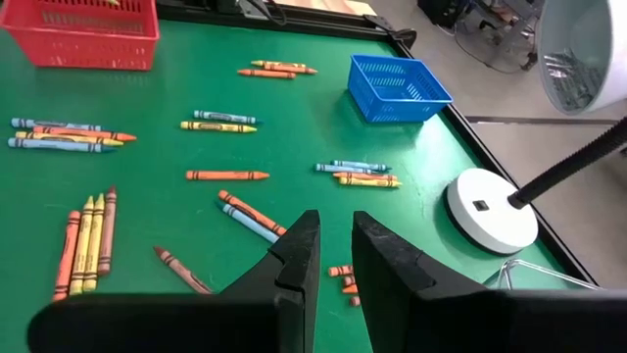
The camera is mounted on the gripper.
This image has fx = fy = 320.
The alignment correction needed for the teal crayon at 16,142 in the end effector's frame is 29.8 centimeters left and 2.4 centimeters down.
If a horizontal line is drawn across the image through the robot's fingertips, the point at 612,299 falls below it.
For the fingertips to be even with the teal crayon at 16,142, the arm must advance 20.2 centimeters.
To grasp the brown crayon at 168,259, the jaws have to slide left.
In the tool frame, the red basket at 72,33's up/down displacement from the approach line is 7.8 centimeters up.
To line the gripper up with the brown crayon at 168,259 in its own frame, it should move 13.8 centimeters left and 11.7 centimeters down.
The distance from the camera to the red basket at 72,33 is 35.5 centimeters.
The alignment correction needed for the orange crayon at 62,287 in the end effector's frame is 20.5 centimeters left and 11.5 centimeters down.
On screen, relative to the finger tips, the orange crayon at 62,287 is lower.
